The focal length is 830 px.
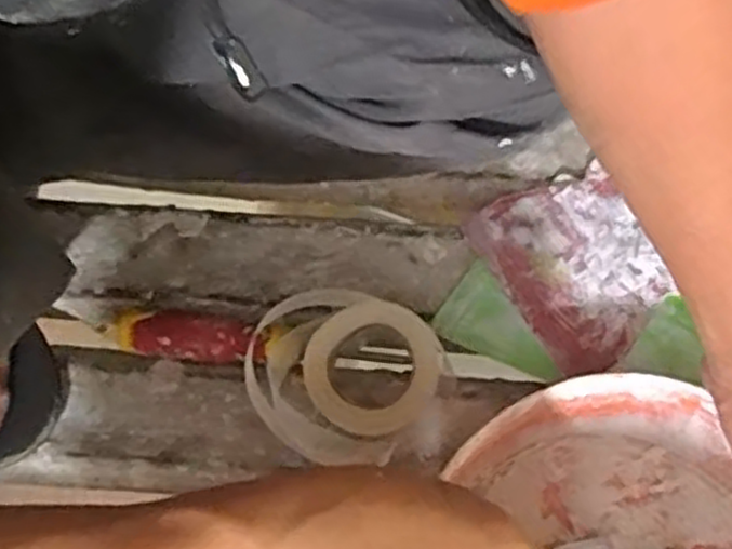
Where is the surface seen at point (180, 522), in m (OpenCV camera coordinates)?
(-0.061, 0.083, 0.277)

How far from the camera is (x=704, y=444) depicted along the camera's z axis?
1.469ft

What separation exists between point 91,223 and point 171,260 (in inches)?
2.30

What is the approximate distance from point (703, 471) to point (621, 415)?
59 millimetres

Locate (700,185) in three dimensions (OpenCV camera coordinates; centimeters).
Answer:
(13.2, -3.5, 32.2)

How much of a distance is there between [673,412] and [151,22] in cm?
34.2

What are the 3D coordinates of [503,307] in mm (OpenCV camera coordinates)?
(84, 21, 500)

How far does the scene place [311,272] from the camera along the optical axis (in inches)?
20.60

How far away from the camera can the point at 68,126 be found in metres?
0.519

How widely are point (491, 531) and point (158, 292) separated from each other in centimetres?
29.4

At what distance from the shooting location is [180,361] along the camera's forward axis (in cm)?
51.5

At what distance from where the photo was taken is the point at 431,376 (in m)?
0.485

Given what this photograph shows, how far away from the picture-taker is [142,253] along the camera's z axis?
0.542 m

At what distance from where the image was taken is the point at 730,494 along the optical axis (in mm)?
449

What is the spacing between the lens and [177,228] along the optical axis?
54.4cm

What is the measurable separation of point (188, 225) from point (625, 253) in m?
0.274

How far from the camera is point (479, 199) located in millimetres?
541

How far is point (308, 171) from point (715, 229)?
249mm
